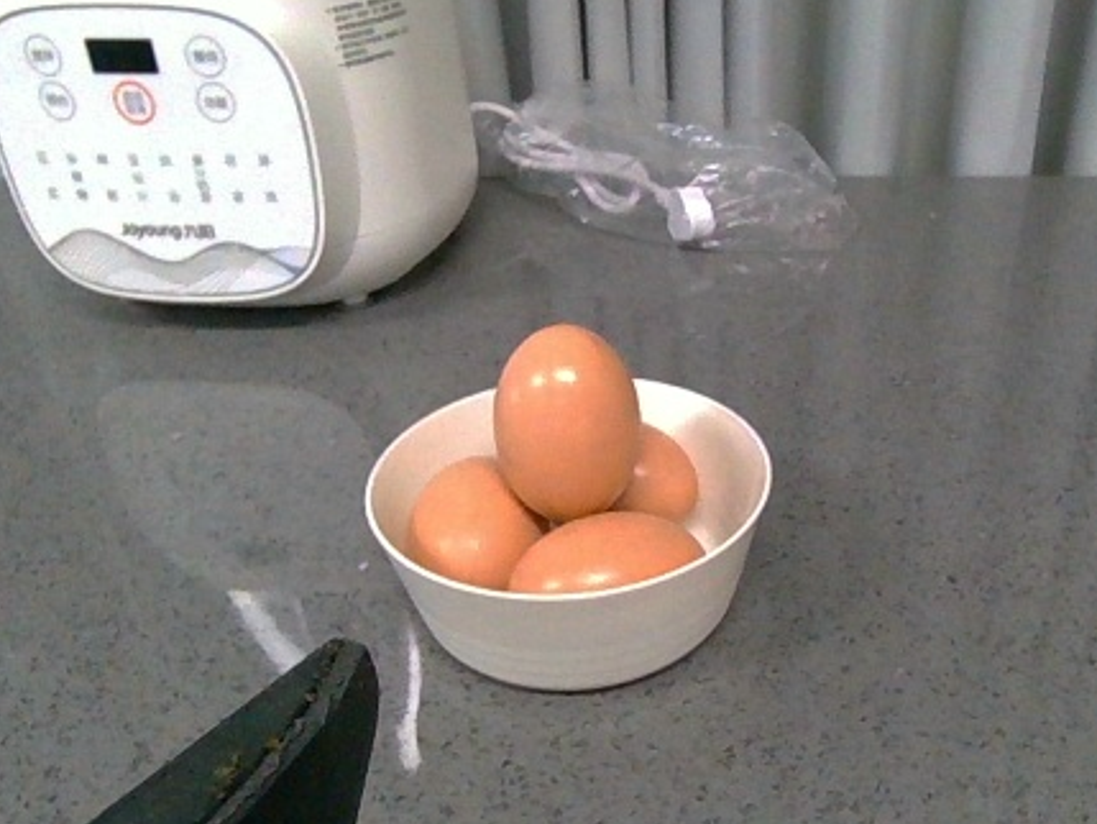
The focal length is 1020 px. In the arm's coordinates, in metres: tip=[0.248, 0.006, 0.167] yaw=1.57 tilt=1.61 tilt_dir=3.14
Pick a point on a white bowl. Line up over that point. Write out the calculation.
White bowl: pixel (571, 620)
Going straight down, the gripper lands: below the image
Offset right in the image ~ -0.040 m
Offset up in the image ~ 0.128 m
Image right, in the arm's axes = (cos(yaw), sin(yaw)) = (cos(1.57), sin(1.57)) = (0.001, 1.000)
Image up, in the arm's axes = (-sin(yaw), cos(yaw)) = (-1.000, 0.001)
Move = offset right * image right + offset up * image up = -0.040 * (0.001, 1.000) + 0.128 * (-1.000, 0.001) = (-0.128, -0.040) m
New position = tip + move = (0.248, 0.006) + (-0.128, -0.040) = (0.120, -0.034) m
Distance to move = sqrt((-0.128)**2 + (-0.040)**2) = 0.134 m
Lined up to begin with (within 0.02 m)? 0.134 >= 0.02, so no
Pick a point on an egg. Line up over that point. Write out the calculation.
Egg: pixel (563, 420)
Going straight down, the gripper lands: below the image
Offset right in the image ~ -0.043 m
Offset up in the image ~ 0.170 m
Image right, in the arm's axes = (cos(yaw), sin(yaw)) = (cos(1.57), sin(1.57)) = (0.001, 1.000)
Image up, in the arm's axes = (-sin(yaw), cos(yaw)) = (-1.000, 0.001)
Move = offset right * image right + offset up * image up = -0.043 * (0.001, 1.000) + 0.170 * (-1.000, 0.001) = (-0.170, -0.043) m
New position = tip + move = (0.248, 0.006) + (-0.170, -0.043) = (0.078, -0.037) m
Distance to move = sqrt((-0.170)**2 + (-0.043)**2) = 0.175 m
Lined up to begin with (within 0.02 m)? 0.175 >= 0.02, so no
